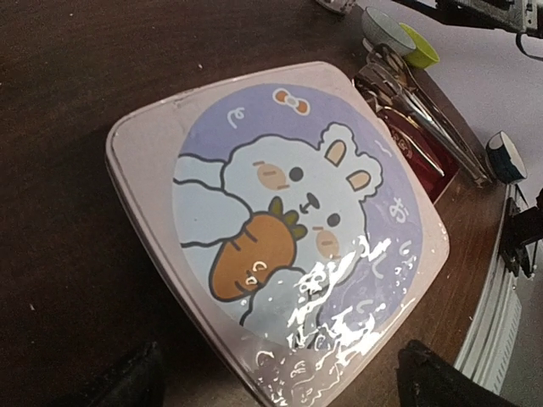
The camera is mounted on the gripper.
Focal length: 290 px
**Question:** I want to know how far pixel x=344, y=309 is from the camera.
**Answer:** Roughly 14.3 cm.

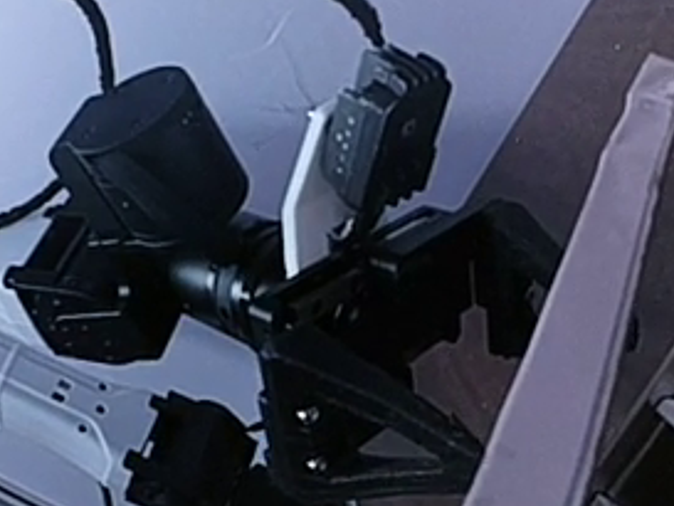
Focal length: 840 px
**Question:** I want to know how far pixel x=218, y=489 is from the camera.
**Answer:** Roughly 55.0 cm.

